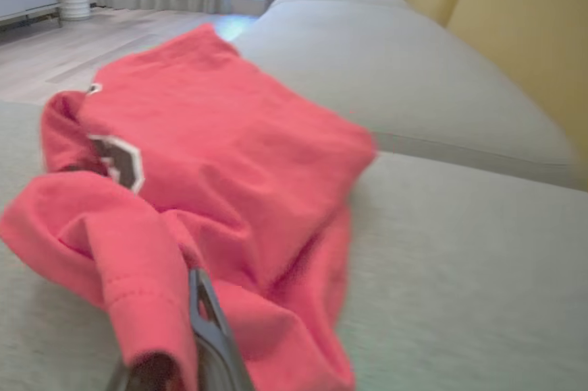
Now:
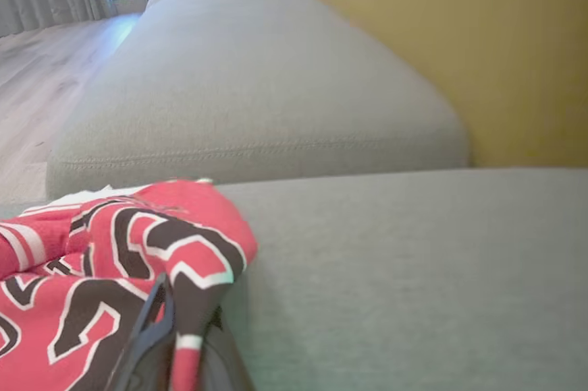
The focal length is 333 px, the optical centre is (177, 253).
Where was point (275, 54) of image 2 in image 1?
[407, 62]
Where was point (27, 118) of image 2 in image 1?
hidden
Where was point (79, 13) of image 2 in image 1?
[195, 3]
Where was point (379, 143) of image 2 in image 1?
[499, 158]
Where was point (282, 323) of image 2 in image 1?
[421, 231]
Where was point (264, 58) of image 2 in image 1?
[396, 63]
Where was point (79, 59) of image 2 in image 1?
hidden
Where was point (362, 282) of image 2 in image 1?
[495, 225]
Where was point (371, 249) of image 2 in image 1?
[502, 209]
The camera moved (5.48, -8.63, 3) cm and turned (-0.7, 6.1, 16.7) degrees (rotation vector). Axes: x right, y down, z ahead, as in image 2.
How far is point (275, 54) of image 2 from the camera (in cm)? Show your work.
Match in image 1: (407, 62)
Lens distortion: too large to triangulate
Depth ≈ 52.6 cm
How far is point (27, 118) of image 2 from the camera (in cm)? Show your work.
Match in image 1: hidden, so can't triangulate
Depth ≈ 145.8 cm
